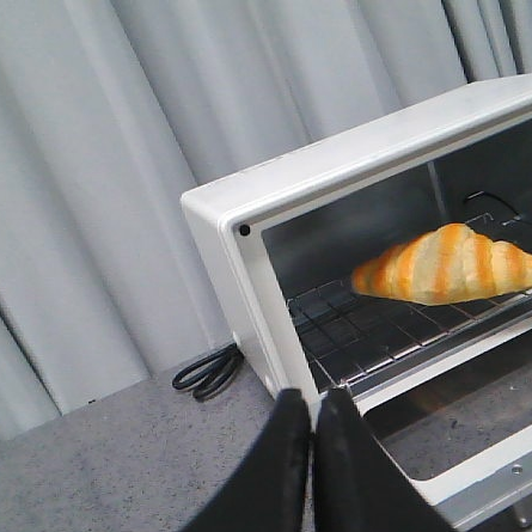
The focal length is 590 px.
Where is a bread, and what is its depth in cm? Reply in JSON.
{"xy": [451, 263], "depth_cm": 45.4}
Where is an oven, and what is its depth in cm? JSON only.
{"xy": [509, 401], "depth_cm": 44.4}
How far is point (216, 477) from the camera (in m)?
0.478
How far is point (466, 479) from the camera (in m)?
0.338
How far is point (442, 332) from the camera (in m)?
0.486
